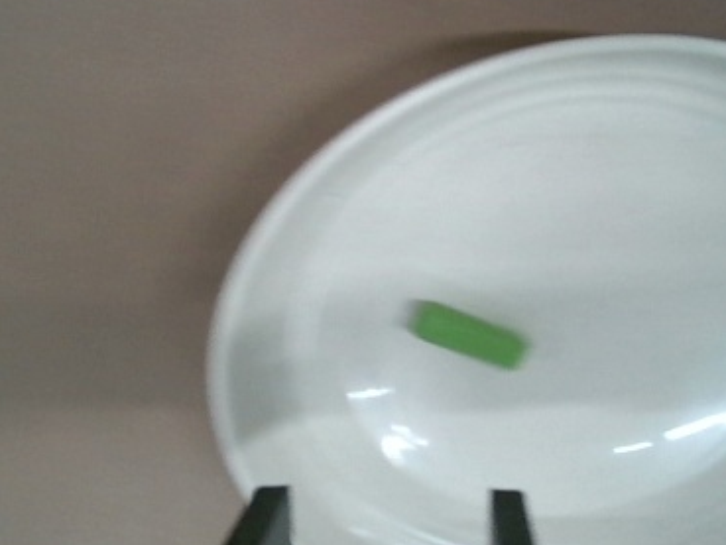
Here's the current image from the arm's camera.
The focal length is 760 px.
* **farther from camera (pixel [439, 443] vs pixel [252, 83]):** pixel [439, 443]
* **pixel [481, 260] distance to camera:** 19.8 centimetres
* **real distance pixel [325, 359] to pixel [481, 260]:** 5.2 centimetres
